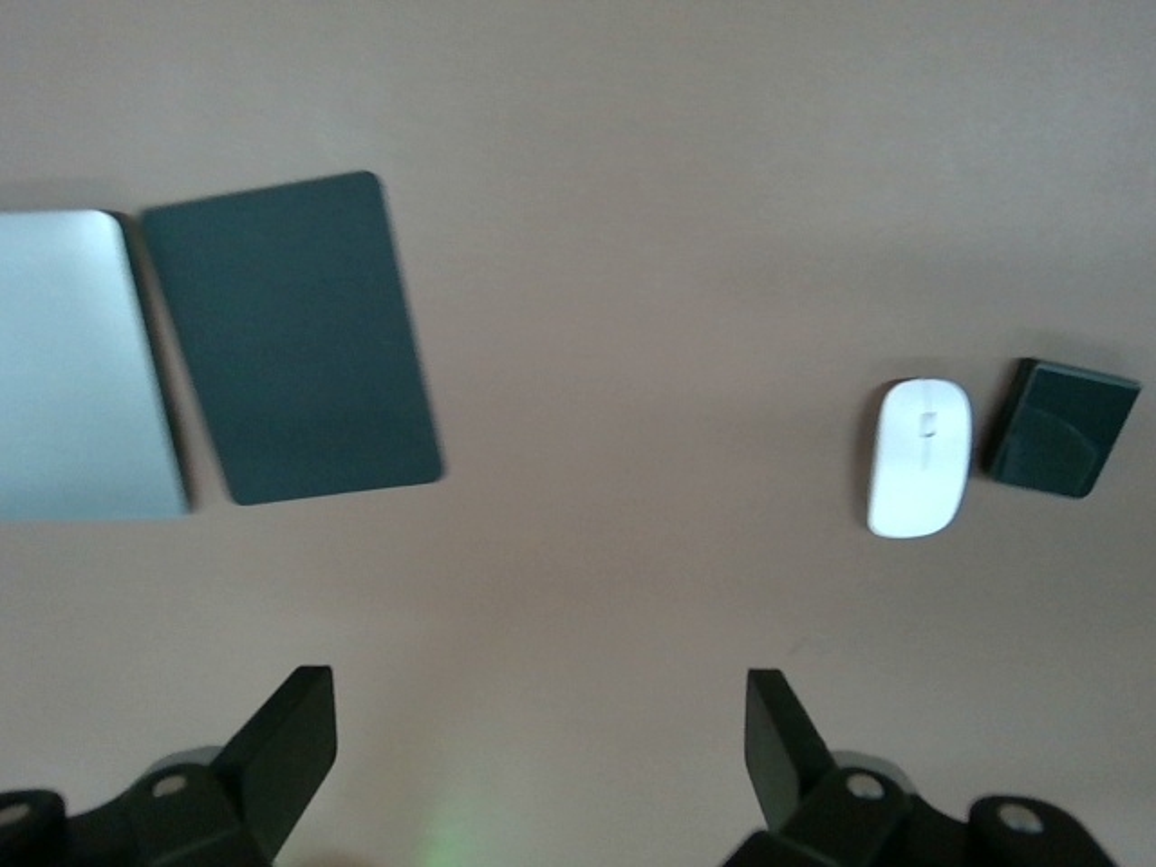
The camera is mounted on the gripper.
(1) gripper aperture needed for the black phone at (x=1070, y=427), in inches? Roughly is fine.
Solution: Looks like 3 inches.
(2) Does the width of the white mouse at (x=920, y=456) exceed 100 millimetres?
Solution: No.
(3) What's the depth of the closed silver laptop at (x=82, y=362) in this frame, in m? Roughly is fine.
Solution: I'd estimate 0.46 metres.
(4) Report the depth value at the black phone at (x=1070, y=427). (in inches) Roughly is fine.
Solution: Looks like 18 inches.
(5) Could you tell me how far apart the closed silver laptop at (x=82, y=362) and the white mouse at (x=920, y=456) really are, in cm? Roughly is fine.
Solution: 56 centimetres
